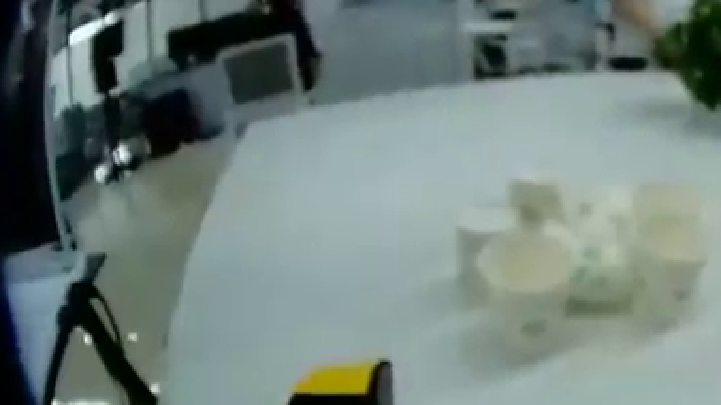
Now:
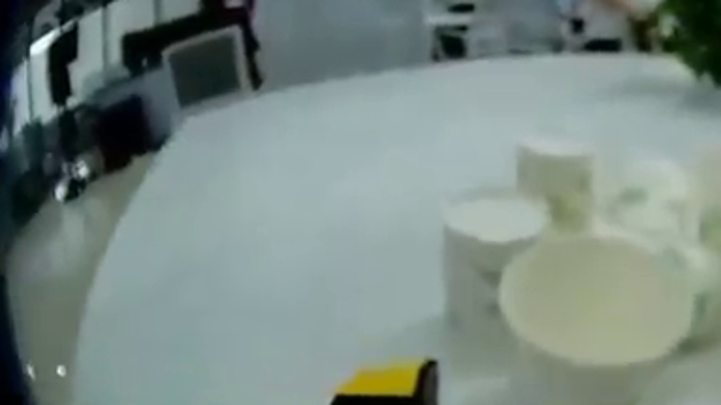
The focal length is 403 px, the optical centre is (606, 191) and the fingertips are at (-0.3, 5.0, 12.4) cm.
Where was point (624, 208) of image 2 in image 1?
[579, 216]
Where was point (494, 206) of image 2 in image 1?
[484, 211]
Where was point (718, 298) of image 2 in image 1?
[619, 280]
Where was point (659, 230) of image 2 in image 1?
[597, 234]
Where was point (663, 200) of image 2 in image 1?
[604, 213]
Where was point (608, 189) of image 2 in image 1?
[573, 203]
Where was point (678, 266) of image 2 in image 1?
[589, 257]
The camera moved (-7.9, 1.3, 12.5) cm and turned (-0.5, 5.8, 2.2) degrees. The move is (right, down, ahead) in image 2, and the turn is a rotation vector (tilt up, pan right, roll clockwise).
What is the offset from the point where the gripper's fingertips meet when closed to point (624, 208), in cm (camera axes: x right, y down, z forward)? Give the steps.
In image 1: (579, 216)
Lens distortion: small
With the camera's turn undone = (579, 216) rotated by (0.5, -5.8, -2.2) degrees = (539, 215)
Disparity in x = 539 - 624 = -85 px
Pixels from centre = 539 - 606 = -67 px
Depth = (focal length * move right - pixels from centre * move ahead) / disparity = (403 * (-7.9) - (-67) * 12.5) / (-85) = (-3183.7 - (-837.5)) / (-85) = -2346.2 / (-85) = 27.6 cm
Right of the camera = (x - centre x) * depth / focal length = (624 - 606) * 27.6 / 403 = 1.2 cm
Down from the camera = (y - centre y) * depth / focal length = (208 - 191) * 27.6 / 403 = 1.2 cm
From the fingertips = (right, down, depth) - fingertips = (1.2, 1.2, 27.6) - (-0.3, 5.0, 12.4) = (1.5, -3.8, 15.2) cm
Would closing now pinch that exact spot? no
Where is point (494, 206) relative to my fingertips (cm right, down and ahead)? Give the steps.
In image 1: (484, 211)
Lens distortion: too large to triangulate
Estimated depth ~ 19.3 cm
Right of the camera = (x - centre x) * depth / focal length = (494 - 606) * 19.3 / 403 = -5.4 cm
Down from the camera = (y - centre y) * depth / focal length = (206 - 191) * 19.3 / 403 = 0.7 cm
From the fingertips = (right, down, depth) - fingertips = (-5.4, 0.7, 19.3) - (-0.3, 5.0, 12.4) = (-5.1, -4.3, 6.9) cm
Would closing now pinch that exact spot? no
